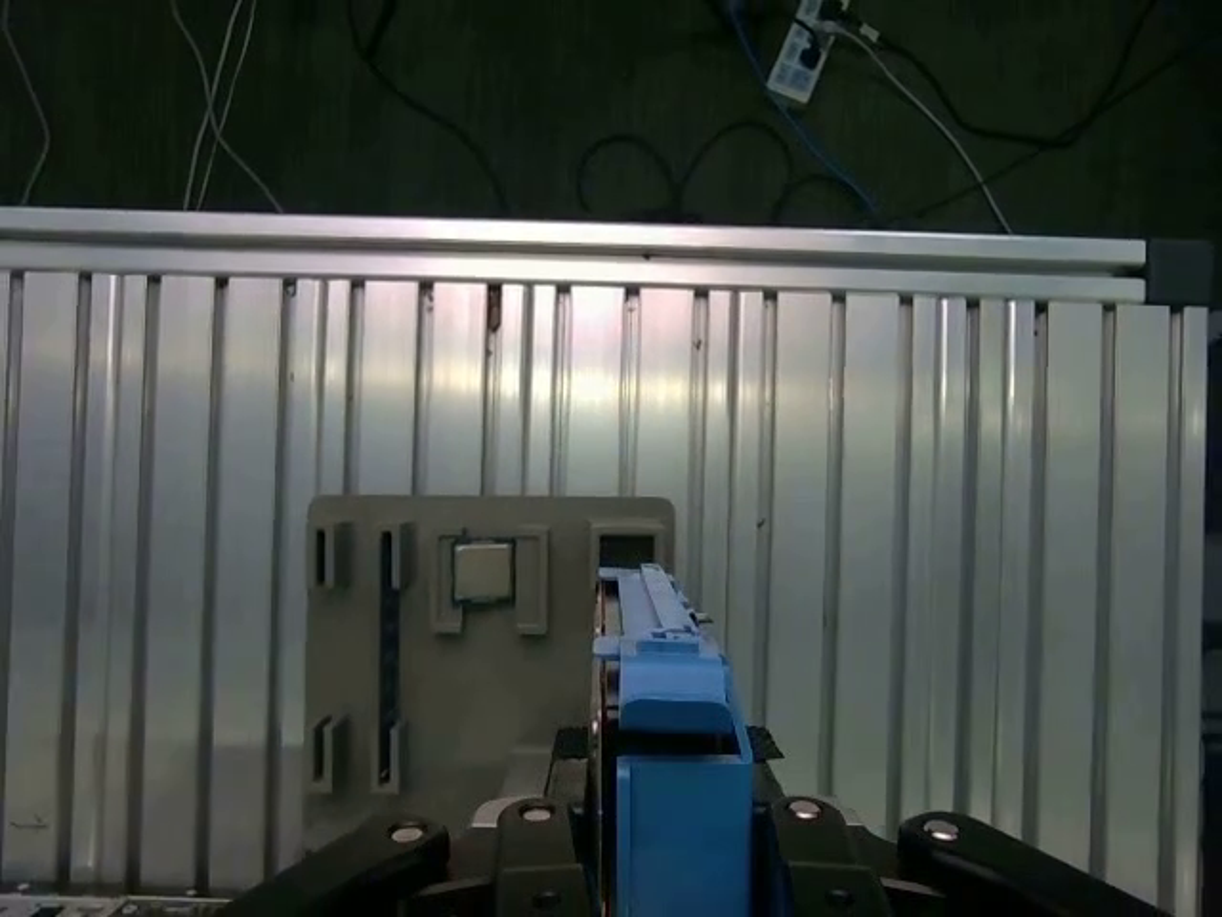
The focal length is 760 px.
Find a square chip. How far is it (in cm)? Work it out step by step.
Position in the image: (480, 570)
Endpoints: (483, 541), (483, 602)
Span in pixels = 602 - 541 = 61 px
True span ≈ 3.4 cm
Distance from the camera = focal length * true span / span in pixels = 760 * 3.4 / 61 = 42.4 cm
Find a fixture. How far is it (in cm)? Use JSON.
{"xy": [361, 631], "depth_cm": 42.6}
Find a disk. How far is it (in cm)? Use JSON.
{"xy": [669, 765], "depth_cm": 12.3}
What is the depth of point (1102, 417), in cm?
44.1
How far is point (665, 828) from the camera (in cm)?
12.2
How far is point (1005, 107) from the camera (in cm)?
128.3
